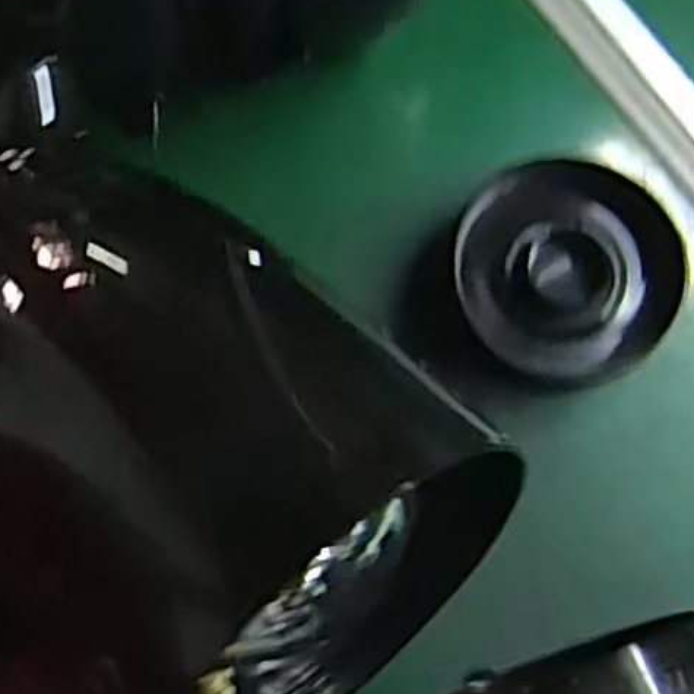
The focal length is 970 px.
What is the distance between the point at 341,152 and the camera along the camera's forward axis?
562 millimetres

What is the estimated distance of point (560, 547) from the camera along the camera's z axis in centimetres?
53.6

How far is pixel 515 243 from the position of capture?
534 millimetres

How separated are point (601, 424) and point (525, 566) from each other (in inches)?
3.50

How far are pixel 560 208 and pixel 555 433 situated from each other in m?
0.124

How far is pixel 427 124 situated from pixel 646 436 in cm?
21.5

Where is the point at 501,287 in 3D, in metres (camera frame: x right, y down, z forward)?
(0.084, -0.032, 0.530)

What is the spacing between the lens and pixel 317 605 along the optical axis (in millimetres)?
279

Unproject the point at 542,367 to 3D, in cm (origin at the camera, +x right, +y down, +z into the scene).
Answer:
(10.4, 1.1, 52.4)

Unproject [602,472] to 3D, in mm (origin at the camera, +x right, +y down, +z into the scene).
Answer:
(141, 69, 543)

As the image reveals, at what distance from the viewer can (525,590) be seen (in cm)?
53.4

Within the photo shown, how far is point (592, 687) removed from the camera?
31.5 centimetres

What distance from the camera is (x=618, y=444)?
1.790ft

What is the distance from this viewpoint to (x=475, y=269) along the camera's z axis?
20.84 inches

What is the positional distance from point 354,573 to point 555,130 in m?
0.360

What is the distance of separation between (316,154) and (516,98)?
11.9 centimetres

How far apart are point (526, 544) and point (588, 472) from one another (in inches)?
2.06

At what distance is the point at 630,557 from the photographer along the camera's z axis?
537 mm
